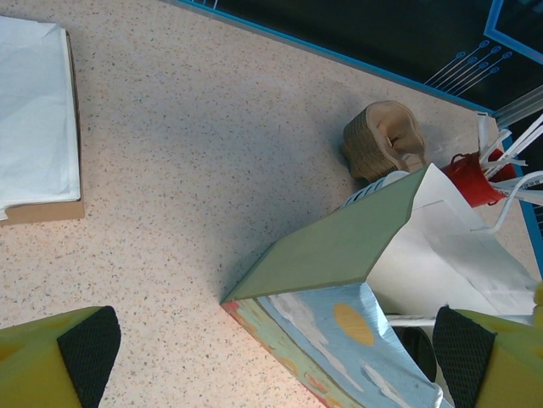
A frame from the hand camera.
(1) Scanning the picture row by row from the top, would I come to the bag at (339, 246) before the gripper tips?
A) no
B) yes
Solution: B)
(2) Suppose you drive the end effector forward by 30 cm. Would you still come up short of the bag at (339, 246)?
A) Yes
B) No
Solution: B)
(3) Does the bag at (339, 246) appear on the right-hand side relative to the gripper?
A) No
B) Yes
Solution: B)
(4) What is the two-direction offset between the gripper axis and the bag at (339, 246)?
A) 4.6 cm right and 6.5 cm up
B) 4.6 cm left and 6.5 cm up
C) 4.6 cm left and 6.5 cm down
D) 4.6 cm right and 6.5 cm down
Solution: D)
